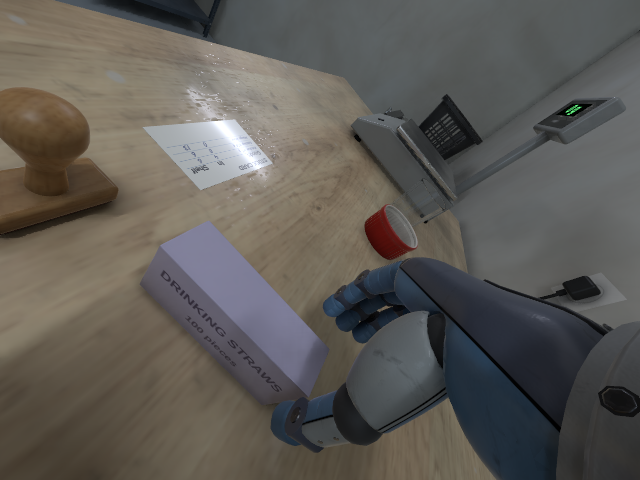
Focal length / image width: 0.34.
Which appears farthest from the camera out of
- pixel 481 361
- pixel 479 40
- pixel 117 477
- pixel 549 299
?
pixel 479 40

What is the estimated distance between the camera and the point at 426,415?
0.28m

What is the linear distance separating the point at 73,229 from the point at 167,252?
7.9 cm

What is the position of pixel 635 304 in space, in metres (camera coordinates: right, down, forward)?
(0.493, 0.101, 0.378)

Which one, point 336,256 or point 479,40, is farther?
point 479,40

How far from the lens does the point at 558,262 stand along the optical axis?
534 millimetres

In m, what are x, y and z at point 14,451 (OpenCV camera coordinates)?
(-0.129, 0.089, 0.102)

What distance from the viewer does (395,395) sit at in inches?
2.74

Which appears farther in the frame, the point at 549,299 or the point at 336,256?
the point at 549,299

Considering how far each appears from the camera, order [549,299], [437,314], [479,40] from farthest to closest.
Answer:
1. [479,40]
2. [549,299]
3. [437,314]

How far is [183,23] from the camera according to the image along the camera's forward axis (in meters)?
2.06

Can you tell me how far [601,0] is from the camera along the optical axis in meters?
1.34

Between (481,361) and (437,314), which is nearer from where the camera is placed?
(481,361)

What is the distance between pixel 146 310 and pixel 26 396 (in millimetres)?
57

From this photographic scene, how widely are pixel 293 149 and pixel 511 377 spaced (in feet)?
1.29

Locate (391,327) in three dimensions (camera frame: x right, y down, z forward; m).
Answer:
(0.023, 0.028, 0.078)

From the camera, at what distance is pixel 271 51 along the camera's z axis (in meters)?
2.13

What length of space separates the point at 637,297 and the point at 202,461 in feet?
2.04

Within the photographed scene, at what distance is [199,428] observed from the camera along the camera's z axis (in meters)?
0.14

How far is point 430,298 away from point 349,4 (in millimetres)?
2441

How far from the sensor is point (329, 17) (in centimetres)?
185.7

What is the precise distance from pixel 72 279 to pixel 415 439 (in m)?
0.33

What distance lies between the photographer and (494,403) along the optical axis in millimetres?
50
